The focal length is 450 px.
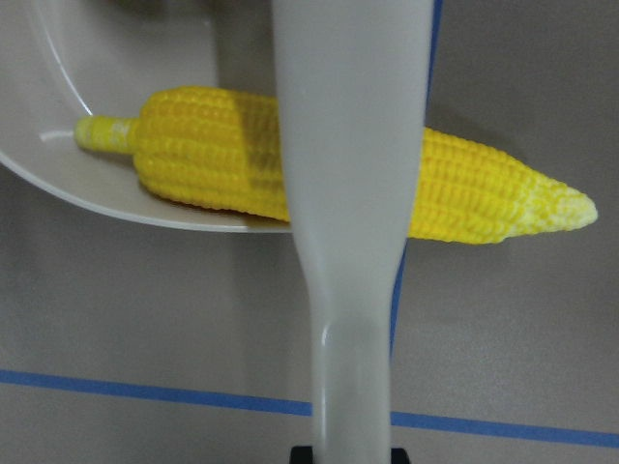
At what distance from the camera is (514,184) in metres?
0.181

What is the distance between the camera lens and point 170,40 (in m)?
0.209

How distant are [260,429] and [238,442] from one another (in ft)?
0.062

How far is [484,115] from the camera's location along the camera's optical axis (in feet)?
0.692

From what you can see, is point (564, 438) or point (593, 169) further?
point (564, 438)

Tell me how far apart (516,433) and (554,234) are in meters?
0.127

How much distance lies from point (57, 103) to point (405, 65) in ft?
0.560

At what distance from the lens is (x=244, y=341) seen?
0.867ft

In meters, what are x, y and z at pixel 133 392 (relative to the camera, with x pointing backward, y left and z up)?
(-0.283, 0.112, -0.103)

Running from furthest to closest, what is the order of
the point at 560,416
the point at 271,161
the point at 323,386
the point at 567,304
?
1. the point at 560,416
2. the point at 567,304
3. the point at 271,161
4. the point at 323,386

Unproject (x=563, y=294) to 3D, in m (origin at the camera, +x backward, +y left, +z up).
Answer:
(-0.237, -0.134, -0.034)

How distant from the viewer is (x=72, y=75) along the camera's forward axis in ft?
0.708

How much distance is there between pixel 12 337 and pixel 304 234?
242 mm

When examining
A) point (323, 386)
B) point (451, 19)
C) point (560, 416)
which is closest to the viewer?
point (323, 386)

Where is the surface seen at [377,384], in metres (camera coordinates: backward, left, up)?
(-0.144, -0.022, -0.049)

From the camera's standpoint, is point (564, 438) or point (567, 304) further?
point (564, 438)

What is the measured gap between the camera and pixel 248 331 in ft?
0.858

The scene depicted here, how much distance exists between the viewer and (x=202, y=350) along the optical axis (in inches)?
10.58

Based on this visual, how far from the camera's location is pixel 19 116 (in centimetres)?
19.5

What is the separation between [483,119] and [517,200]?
0.164 feet

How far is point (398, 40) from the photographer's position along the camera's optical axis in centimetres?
12.3

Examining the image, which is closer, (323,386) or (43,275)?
(323,386)

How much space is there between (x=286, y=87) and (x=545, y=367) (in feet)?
0.719
